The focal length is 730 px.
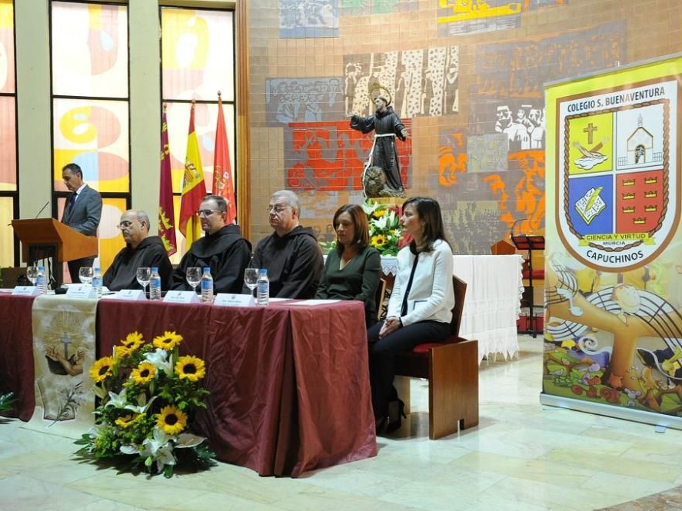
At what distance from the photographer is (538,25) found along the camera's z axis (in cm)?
946

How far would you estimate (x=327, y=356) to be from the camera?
3215mm

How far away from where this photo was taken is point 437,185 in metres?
9.83

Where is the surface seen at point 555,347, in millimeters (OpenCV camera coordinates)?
(1333, 573, 4531)

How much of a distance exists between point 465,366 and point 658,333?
1080 millimetres

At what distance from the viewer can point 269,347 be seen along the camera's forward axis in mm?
3123

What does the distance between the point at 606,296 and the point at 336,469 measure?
2.01 meters

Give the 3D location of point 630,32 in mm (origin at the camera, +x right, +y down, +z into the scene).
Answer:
(3558, -2737, 8958)

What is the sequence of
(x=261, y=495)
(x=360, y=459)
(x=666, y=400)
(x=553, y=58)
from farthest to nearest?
(x=553, y=58), (x=666, y=400), (x=360, y=459), (x=261, y=495)

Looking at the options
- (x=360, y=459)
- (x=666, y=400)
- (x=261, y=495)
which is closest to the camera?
(x=261, y=495)

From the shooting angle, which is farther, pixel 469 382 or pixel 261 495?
pixel 469 382

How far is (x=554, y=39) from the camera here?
9.38 m

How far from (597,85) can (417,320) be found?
1772 millimetres

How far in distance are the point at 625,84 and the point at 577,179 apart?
1.97 feet

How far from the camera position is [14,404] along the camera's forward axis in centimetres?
420

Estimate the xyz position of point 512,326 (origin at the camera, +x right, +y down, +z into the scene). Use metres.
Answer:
(1.53, 0.64, 6.51)

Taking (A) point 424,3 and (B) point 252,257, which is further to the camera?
(A) point 424,3

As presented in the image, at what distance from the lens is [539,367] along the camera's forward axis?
20.2 feet

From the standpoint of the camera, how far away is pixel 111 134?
9.86m

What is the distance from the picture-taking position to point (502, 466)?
326 centimetres

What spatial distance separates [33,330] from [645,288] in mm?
3408

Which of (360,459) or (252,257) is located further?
(252,257)

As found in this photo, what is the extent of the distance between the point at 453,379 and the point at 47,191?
24.3ft
